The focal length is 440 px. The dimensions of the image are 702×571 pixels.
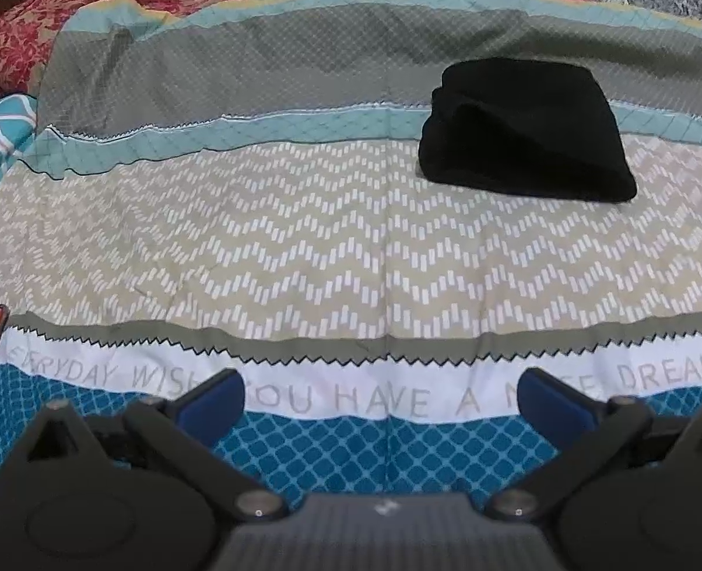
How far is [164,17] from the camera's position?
2.297 ft

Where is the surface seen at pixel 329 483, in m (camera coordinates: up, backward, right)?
(-0.118, -0.240, -0.015)

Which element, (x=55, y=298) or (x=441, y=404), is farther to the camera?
(x=55, y=298)

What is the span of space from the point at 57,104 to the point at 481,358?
827mm

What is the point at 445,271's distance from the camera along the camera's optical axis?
0.342 m

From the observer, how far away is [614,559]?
0.041 m

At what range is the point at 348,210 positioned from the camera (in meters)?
0.402

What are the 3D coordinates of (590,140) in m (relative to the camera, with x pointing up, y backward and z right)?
(0.146, -0.369, 0.239)

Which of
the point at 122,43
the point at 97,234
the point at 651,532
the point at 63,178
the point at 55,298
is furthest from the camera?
the point at 122,43

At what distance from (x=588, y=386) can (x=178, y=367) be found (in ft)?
0.938

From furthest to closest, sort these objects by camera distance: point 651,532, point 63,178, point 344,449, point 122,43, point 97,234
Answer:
point 122,43
point 63,178
point 97,234
point 344,449
point 651,532

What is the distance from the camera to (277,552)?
5.0cm

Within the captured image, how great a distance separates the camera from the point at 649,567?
0.124 feet

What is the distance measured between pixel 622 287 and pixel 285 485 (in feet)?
0.941

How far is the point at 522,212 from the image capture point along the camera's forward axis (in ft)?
1.237

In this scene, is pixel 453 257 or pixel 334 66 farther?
pixel 334 66

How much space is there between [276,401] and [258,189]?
242 millimetres

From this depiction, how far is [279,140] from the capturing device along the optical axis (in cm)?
51.0

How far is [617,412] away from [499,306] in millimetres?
232

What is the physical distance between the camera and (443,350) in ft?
0.961

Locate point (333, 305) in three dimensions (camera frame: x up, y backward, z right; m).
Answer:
(-0.015, -0.331, -0.014)

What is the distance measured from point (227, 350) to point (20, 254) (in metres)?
0.361

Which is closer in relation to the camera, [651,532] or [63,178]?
[651,532]
